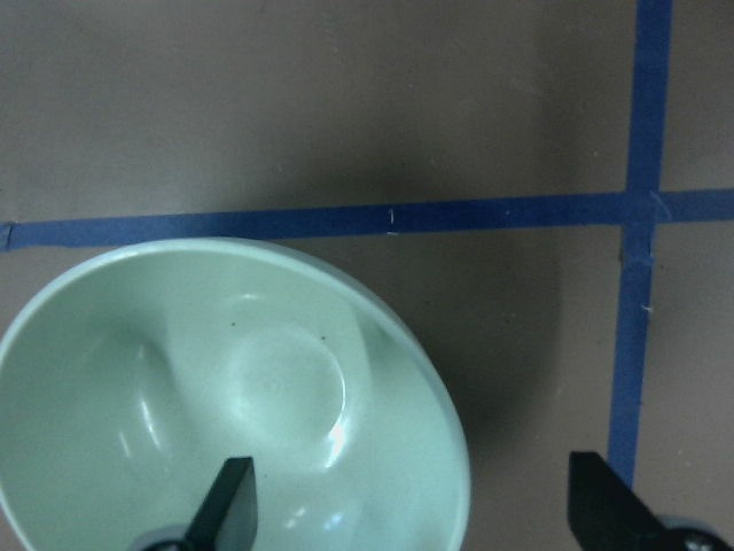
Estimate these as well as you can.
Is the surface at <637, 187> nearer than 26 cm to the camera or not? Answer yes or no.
yes
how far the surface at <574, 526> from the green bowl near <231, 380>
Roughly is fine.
12 cm
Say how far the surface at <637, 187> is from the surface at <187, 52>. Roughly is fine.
15 cm
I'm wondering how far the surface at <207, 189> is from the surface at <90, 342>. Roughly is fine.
6 cm
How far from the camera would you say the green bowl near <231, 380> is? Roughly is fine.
19 cm
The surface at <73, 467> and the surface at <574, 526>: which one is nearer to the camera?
the surface at <574, 526>
